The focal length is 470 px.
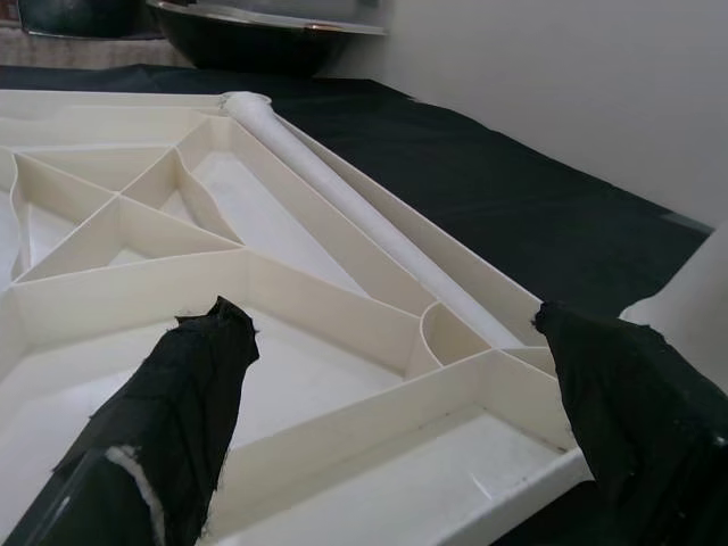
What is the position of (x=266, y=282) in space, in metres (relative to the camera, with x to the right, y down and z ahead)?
(-0.056, 0.004, 0.249)

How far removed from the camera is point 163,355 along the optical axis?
2.90 inches

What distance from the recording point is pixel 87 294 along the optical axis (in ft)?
0.70

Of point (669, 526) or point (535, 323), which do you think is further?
point (535, 323)

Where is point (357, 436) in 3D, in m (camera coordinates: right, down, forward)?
(-0.005, 0.060, 0.173)

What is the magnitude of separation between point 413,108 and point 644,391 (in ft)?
2.62

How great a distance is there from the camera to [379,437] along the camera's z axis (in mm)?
180

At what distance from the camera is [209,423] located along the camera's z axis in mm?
77

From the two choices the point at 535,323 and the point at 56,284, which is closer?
the point at 535,323

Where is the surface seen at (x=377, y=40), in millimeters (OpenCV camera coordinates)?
(9, -456, 905)

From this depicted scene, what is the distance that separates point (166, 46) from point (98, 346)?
936mm

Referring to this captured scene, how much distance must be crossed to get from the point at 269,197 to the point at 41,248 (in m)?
0.16

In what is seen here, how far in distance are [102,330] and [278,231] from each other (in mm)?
137

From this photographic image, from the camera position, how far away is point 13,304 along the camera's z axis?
0.20 meters

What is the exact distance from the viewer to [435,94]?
81.9 cm

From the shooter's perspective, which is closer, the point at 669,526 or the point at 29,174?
the point at 669,526

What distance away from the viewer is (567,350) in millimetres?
92

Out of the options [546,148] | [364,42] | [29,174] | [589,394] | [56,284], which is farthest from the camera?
[364,42]

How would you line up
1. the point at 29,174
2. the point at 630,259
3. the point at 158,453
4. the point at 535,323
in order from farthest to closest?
the point at 630,259 → the point at 29,174 → the point at 535,323 → the point at 158,453

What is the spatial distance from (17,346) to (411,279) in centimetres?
18.6

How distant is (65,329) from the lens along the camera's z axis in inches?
8.20

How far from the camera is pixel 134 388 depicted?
0.07m

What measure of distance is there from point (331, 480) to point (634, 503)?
114mm
